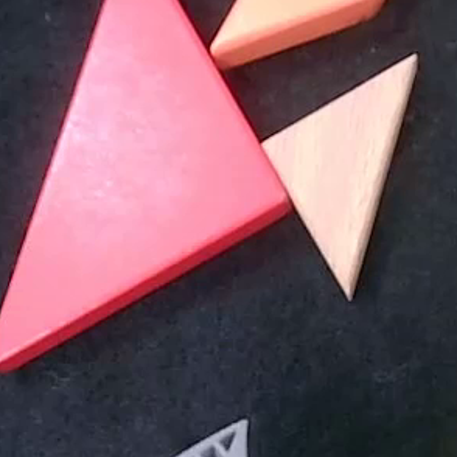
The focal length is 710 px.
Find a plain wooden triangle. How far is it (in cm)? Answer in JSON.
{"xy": [347, 163], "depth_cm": 13.9}
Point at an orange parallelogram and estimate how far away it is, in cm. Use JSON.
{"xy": [308, 3], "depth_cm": 13.8}
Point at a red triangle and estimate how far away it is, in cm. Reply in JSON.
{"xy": [128, 173], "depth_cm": 14.0}
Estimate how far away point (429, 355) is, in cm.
13.4
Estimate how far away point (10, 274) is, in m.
0.146
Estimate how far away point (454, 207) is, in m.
0.137
